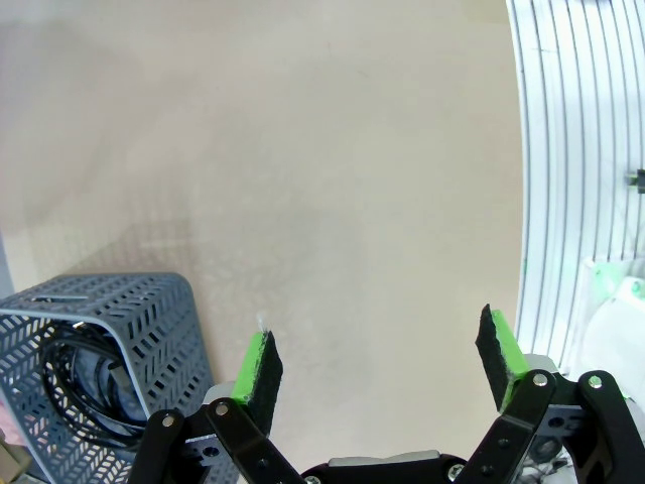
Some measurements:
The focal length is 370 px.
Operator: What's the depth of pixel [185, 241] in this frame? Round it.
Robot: It's about 0.32 m away.
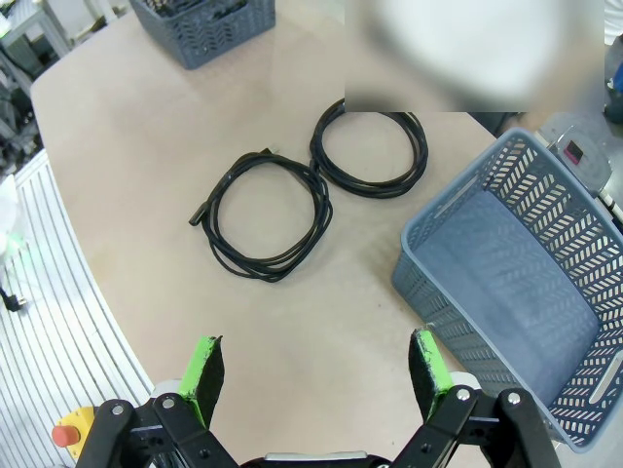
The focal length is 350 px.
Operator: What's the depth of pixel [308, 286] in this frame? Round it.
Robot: It's about 0.42 m away.
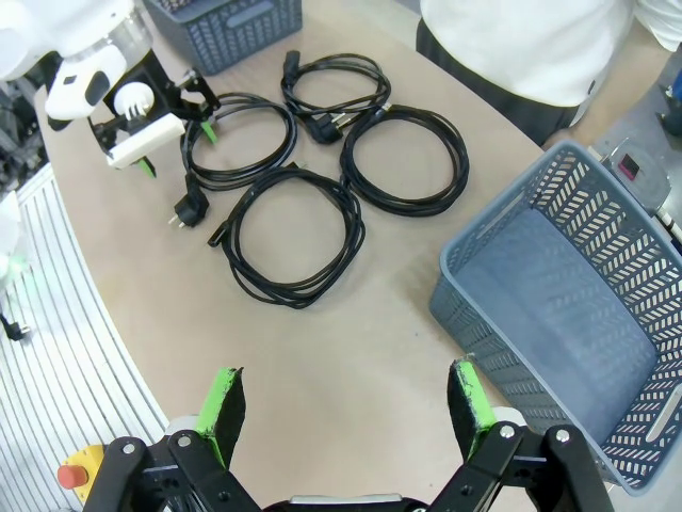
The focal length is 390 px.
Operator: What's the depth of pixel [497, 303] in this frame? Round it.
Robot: It's about 0.41 m away.
